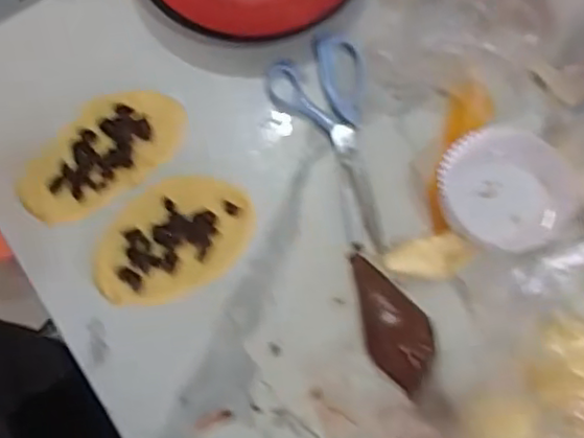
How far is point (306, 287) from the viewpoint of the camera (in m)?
0.542

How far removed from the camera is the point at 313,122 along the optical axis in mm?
587

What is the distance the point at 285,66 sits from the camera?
601mm

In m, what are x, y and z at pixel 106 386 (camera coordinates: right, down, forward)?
(-0.146, 0.131, 0.508)

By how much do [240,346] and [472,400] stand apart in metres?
0.183

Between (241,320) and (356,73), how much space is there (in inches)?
9.67

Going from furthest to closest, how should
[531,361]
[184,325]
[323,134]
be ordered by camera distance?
[323,134] > [184,325] > [531,361]

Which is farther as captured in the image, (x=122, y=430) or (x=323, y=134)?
(x=323, y=134)

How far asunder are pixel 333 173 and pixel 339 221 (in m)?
0.043

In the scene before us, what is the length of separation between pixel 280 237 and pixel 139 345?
0.144 metres

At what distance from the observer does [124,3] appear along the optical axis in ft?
2.073

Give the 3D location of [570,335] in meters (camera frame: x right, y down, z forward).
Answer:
(0.203, 0.085, 0.480)

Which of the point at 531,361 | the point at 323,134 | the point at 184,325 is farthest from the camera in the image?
the point at 323,134

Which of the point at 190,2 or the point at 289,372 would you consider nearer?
the point at 289,372

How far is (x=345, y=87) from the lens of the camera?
61.7 centimetres

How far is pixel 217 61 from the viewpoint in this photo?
2.029ft

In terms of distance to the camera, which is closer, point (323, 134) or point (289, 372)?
point (289, 372)

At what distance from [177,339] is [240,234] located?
0.331 feet

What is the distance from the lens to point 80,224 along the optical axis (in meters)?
0.553

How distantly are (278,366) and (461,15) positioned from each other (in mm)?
322

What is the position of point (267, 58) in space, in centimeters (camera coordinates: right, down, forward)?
(-2.2, -14.0, 61.2)

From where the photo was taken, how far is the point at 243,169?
0.578m

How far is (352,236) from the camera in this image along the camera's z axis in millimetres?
552
